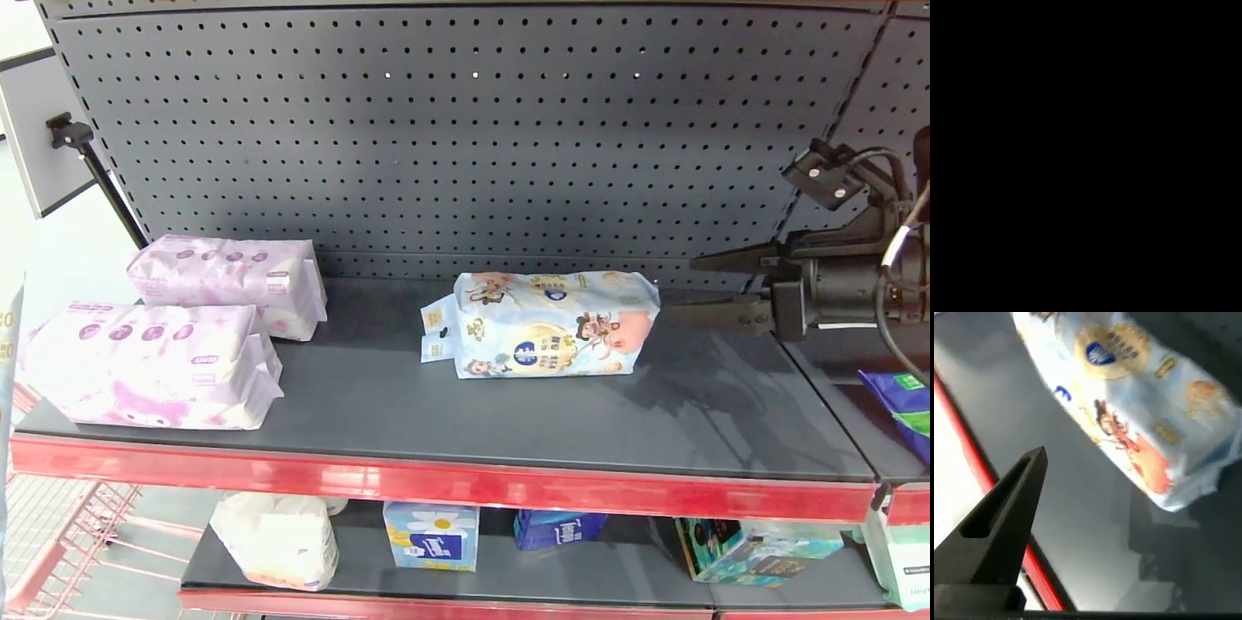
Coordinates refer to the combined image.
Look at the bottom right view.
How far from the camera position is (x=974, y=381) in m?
0.364

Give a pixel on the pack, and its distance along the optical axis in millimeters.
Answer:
[1137,406], 189 millimeters

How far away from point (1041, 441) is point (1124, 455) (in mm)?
118

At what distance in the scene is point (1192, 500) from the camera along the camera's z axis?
25.3 centimetres

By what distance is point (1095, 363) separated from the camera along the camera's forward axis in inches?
8.08

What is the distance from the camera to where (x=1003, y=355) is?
375 millimetres

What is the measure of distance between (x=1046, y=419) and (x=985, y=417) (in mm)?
71

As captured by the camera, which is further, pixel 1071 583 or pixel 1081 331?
pixel 1071 583

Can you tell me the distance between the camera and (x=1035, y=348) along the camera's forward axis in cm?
25.4

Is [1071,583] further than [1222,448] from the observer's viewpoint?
Yes

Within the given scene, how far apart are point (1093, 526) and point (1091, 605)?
2.64 inches

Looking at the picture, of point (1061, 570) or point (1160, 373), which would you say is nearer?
point (1160, 373)

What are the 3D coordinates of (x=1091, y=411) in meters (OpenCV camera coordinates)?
(0.003, -0.043, 0.226)

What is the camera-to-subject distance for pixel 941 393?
368mm

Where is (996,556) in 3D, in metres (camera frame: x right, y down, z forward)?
(-0.027, 0.027, 0.088)

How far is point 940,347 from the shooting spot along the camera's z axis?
1.311ft

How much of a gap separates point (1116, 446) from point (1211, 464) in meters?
0.079

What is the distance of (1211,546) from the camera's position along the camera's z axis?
239mm
